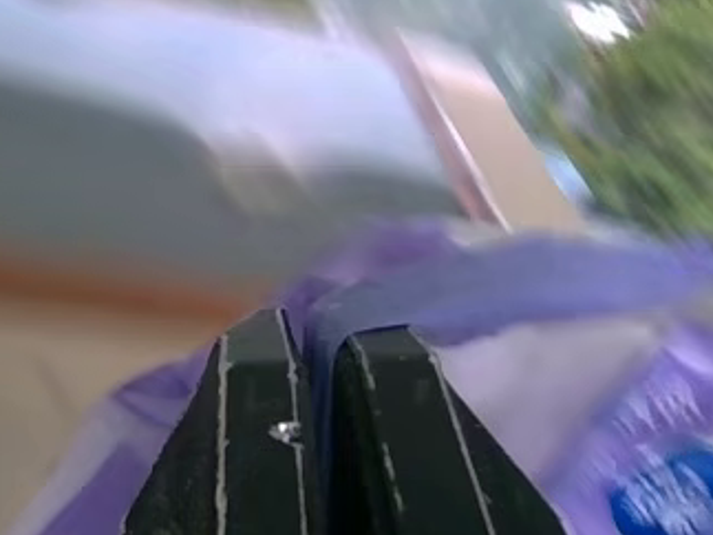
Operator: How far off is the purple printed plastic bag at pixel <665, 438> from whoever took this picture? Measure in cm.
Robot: 12 cm.
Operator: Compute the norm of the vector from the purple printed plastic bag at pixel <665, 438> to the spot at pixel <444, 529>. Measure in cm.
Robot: 7 cm.
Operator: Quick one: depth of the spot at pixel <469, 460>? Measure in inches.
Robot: 3 in.
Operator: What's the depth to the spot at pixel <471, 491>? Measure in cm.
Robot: 7 cm.
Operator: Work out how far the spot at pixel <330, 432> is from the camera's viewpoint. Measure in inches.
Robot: 3 in.
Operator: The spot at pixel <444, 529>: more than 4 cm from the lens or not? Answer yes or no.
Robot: Yes.
